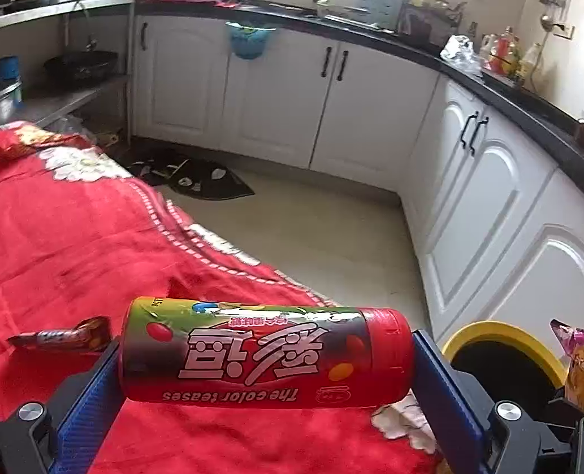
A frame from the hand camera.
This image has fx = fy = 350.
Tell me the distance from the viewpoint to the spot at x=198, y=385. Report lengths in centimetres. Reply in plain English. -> Measured from the camera, the spot at x=198, y=385 is 9.0 centimeters away.
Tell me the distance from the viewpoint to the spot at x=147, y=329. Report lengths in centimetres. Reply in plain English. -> Measured from the camera, the spot at x=147, y=329 is 9.3 centimeters away.
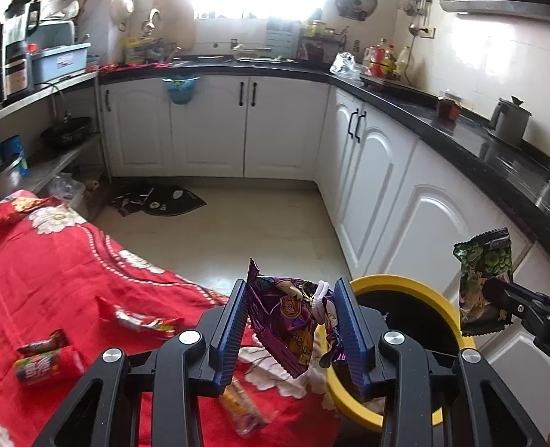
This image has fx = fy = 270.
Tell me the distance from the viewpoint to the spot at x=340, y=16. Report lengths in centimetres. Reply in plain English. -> Measured from the camera, the spot at x=340, y=16 is 138.2 centimeters away.
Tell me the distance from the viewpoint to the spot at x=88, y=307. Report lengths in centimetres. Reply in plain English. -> Measured from the camera, the spot at x=88, y=307 is 25.5 centimeters away.
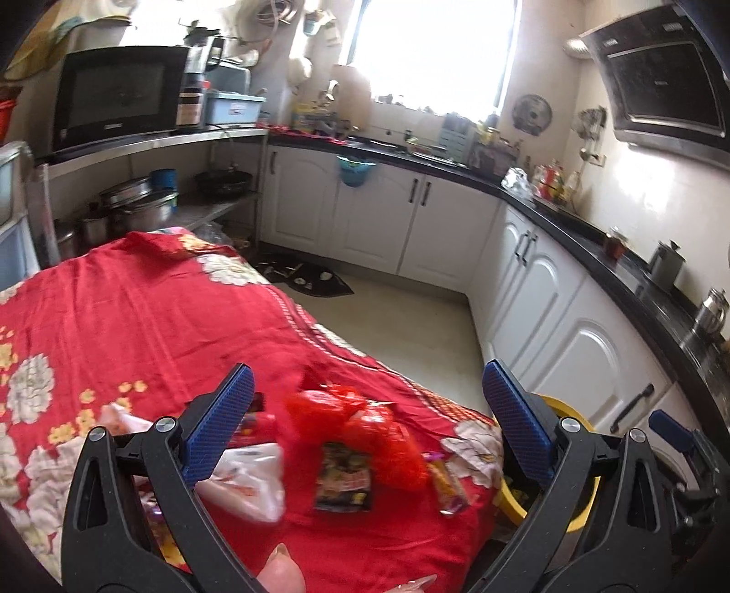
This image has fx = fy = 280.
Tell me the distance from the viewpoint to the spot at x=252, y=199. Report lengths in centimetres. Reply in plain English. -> Measured from the camera, the spot at x=252, y=199 is 136.1 centimeters away.
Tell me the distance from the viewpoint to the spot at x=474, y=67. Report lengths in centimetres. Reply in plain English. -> Measured from the camera, the spot at x=474, y=67 is 139.1 centimeters away.
